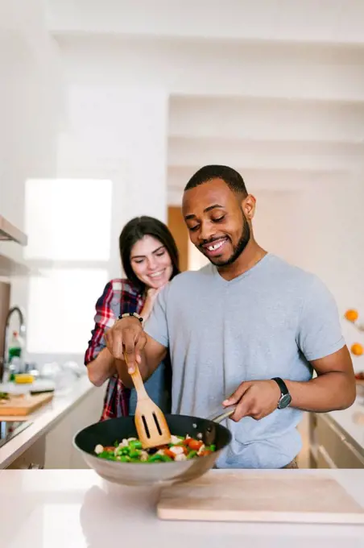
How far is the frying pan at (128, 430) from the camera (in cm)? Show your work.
Edge pixels: (74, 445), (230, 435)
True span ≈ 25.5 cm
Apparent span = √((230 - 74)² + (445 - 435)²) = 156 px
Focal length ≈ 530 px
Depth = focal length · true span / apparent span = 530 · 25.5 / 156 = 86.6 cm
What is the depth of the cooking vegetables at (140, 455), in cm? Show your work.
Edge pixels: (94, 452), (214, 447)
True span ≈ 20.1 cm
Apparent span = √((214 - 94)² + (452 - 447)²) = 120 px
Depth = focal length · true span / apparent span = 530 · 20.1 / 120 = 88.8 cm
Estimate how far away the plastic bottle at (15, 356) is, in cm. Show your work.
Edge pixels: (15, 331), (13, 380)
True span ≈ 24.2 cm
Apparent span = √((15 - 13)² + (380 - 331)²) = 49 px
Depth = focal length · true span / apparent span = 530 · 24.2 / 49 = 261.8 cm
